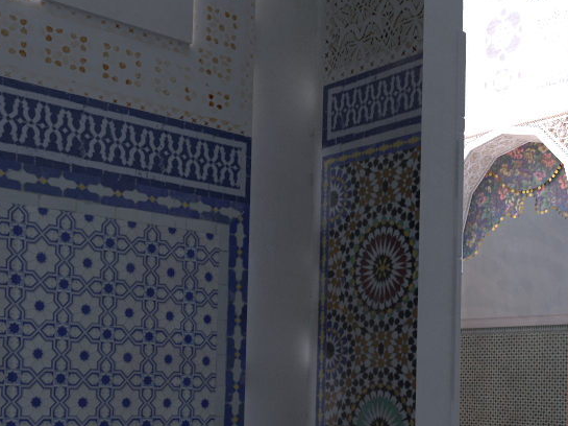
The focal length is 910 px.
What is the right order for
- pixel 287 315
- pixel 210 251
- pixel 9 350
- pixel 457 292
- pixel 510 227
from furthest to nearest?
pixel 510 227 > pixel 287 315 > pixel 210 251 > pixel 457 292 > pixel 9 350

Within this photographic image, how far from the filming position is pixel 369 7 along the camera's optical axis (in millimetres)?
1388

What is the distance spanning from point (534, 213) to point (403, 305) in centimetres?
703

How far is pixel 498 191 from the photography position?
5.80 m

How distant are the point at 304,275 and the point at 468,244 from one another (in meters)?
4.66

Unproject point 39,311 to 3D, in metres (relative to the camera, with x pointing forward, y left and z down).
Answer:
(1.11, 0.29, 0.12)

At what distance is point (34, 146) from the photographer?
1.14 m

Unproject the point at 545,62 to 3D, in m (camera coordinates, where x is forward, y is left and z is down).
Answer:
(5.30, -1.48, -0.84)

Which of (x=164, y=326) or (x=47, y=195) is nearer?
(x=47, y=195)

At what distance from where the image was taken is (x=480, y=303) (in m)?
8.27

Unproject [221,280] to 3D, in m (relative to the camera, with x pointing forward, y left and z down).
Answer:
(1.28, 0.09, 0.09)

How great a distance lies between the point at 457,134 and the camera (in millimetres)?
1190

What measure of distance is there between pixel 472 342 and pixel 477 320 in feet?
0.71

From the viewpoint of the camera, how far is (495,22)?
5.64 m

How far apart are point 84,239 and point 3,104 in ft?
0.60

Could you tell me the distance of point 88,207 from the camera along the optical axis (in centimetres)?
117

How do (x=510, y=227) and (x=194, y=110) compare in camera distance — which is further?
(x=510, y=227)

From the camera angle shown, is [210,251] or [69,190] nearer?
[69,190]

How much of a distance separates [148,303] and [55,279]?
13 cm

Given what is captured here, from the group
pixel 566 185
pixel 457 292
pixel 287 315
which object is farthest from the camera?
pixel 566 185

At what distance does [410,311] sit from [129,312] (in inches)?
14.7

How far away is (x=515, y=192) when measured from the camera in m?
5.67

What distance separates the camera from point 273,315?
1.34 m
